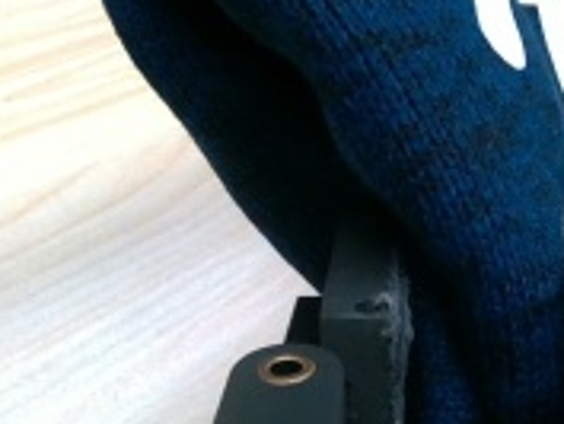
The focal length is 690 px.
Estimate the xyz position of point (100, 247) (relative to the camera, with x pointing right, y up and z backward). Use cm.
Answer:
(-7.0, -1.4, -29.1)

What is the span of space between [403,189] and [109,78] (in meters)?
0.293

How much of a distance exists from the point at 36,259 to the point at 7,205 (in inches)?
1.08

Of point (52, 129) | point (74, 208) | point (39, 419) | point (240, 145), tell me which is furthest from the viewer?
point (52, 129)

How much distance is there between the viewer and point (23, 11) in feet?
1.196

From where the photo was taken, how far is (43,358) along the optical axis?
0.845 feet

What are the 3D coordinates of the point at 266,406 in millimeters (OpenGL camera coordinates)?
(-1, -18, -65)

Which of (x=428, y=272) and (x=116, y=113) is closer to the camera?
(x=428, y=272)

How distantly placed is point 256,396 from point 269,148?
4.3 cm

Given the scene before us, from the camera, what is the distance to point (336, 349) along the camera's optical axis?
0.248 feet

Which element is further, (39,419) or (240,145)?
(39,419)

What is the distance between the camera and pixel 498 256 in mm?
80

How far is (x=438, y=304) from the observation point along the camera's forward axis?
86 millimetres

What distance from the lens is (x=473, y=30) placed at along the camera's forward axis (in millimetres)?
86

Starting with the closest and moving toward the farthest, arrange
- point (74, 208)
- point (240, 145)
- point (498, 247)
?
1. point (498, 247)
2. point (240, 145)
3. point (74, 208)

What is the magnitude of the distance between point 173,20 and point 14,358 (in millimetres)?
191

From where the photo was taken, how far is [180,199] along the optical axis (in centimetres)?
31.6

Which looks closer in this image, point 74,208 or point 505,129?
point 505,129

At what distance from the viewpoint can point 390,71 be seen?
0.079 meters

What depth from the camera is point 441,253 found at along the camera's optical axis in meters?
0.082

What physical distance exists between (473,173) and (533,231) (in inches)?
0.43

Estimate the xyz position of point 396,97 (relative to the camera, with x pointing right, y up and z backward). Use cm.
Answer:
(1.3, 1.3, -7.8)

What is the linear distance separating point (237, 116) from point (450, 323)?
0.041 meters
